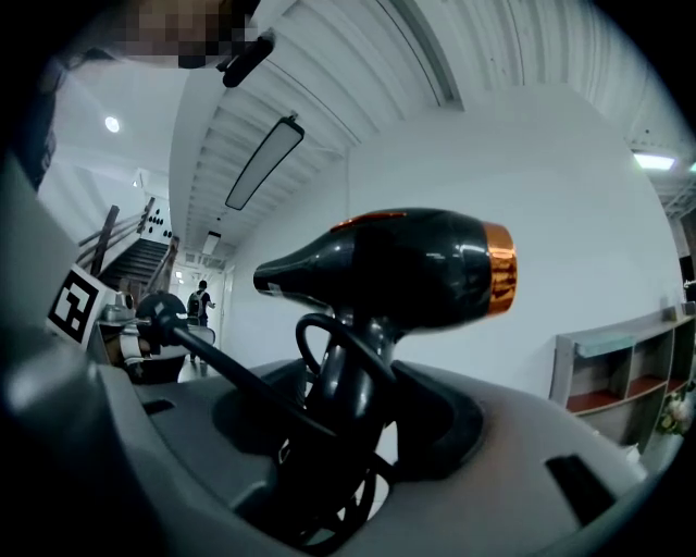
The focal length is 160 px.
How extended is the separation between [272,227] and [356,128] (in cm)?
150.5

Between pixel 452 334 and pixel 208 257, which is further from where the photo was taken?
pixel 208 257

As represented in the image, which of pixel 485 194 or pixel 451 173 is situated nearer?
pixel 485 194

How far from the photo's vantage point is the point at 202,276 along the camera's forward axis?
12.683 ft

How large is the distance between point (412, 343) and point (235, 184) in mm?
1779

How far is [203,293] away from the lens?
252.4 cm

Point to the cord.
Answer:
[302,336]

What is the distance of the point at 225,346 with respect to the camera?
108.08 inches

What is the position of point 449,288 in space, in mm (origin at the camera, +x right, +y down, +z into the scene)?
(54, 6, 80)

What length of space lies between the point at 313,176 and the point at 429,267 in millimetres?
1906

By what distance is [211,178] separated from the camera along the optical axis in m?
1.386

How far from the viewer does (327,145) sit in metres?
1.238

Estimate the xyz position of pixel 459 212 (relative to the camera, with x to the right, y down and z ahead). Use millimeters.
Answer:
(527, -316, 672)

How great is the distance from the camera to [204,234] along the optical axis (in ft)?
8.184

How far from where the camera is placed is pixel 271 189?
67.72 inches

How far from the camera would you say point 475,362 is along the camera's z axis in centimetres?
53.0

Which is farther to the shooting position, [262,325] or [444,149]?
[262,325]

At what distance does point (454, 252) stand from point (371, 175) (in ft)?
4.039
